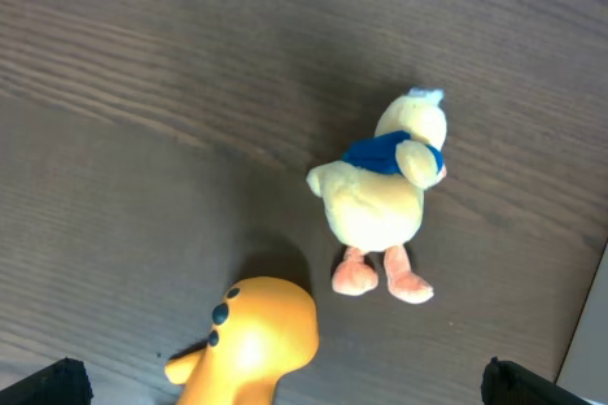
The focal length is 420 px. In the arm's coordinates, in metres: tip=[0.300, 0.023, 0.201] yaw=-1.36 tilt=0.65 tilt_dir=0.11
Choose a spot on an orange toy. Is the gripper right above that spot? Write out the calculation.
Orange toy: pixel (241, 378)
Spot straight below the gripper: (259, 340)
Offset right in the picture ≈ -0.009 m
Offset up in the picture ≈ -0.021 m
Picture right, in the arm's axes = (cos(yaw), sin(yaw)) = (cos(-1.36), sin(-1.36)) = (0.209, -0.978)
Picture up, in the arm's axes = (-sin(yaw), cos(yaw)) = (0.978, 0.209)
Move = offset right * picture right + offset up * picture up = -0.009 * (0.209, -0.978) + (-0.021) * (0.978, 0.209) = (-0.022, 0.004) m
Goal = tip + move = (0.300, 0.023) + (-0.022, 0.004) = (0.278, 0.027) m
Length of the move = sqrt((-0.022)^2 + 0.004^2) = 0.022 m
Lined up (within 0.02 m)? 0.022 >= 0.02, so no
